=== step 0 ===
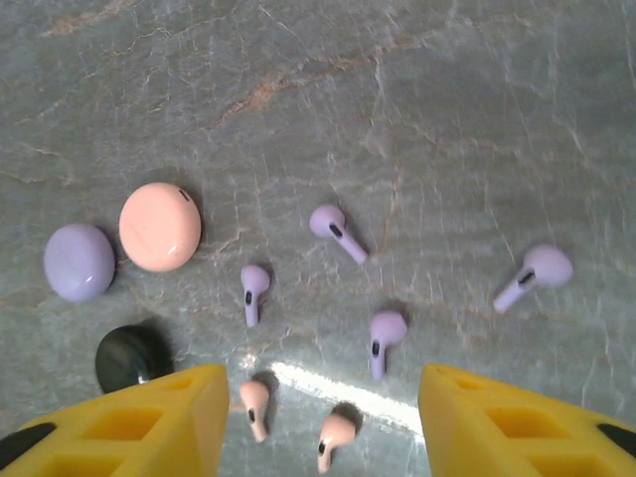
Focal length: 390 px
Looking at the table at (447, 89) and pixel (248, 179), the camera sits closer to the table at (447, 89).
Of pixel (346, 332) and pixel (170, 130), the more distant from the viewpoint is pixel (170, 130).
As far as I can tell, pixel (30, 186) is 27.8 cm from the camera.
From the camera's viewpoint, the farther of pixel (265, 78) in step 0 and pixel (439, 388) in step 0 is pixel (265, 78) in step 0.
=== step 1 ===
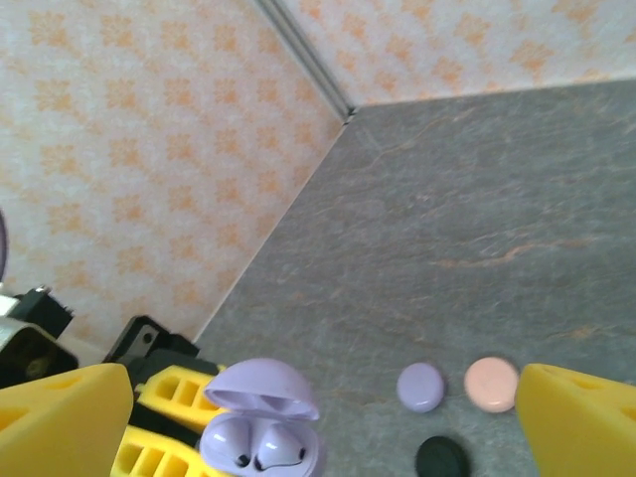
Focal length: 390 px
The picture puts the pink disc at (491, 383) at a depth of 35.5 cm.
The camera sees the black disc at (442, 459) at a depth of 34.5 cm.
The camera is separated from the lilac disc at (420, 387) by 39.2 cm.
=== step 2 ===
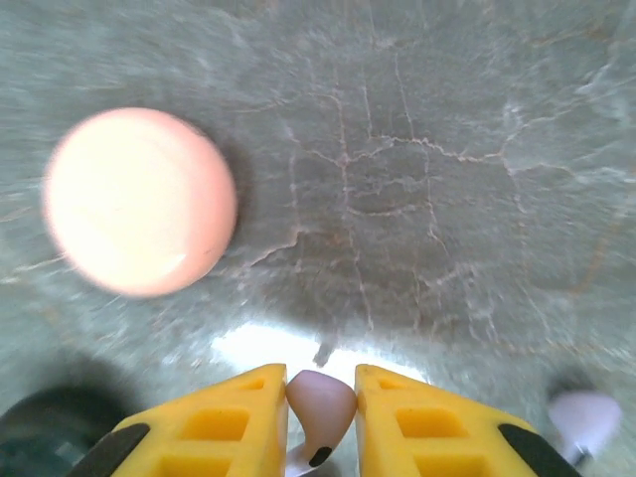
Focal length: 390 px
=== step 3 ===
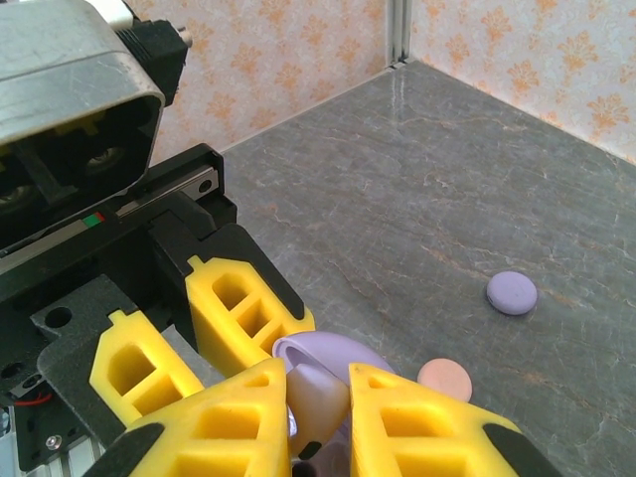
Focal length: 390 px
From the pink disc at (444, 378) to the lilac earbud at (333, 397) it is 31.0 cm.
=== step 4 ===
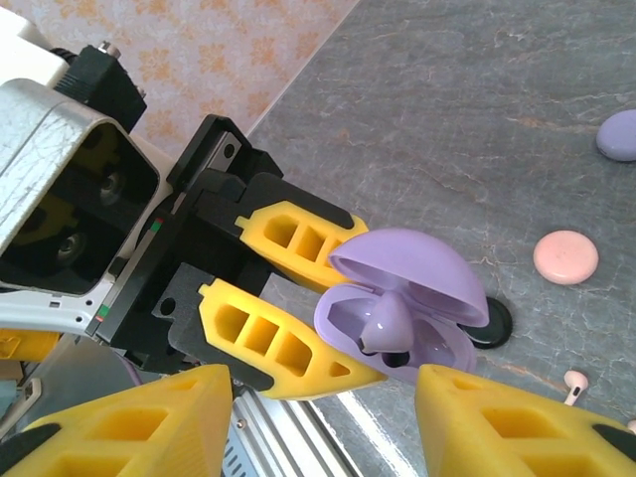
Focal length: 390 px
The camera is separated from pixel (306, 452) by 41.7 cm.
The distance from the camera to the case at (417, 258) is 10.9 cm.
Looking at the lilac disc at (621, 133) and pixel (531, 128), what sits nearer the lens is the lilac disc at (621, 133).
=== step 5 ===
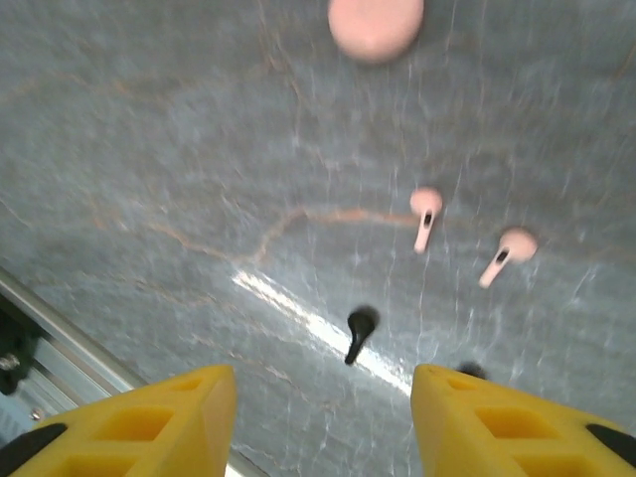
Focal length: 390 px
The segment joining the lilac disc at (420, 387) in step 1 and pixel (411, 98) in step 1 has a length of 57.8 cm.
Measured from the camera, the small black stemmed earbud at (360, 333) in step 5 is 21.7 cm away.
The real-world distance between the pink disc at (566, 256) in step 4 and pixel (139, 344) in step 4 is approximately 34.4 cm.
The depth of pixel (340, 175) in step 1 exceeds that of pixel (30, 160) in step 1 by 16.6 cm.
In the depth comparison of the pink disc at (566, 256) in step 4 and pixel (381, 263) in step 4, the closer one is pixel (381, 263) in step 4.
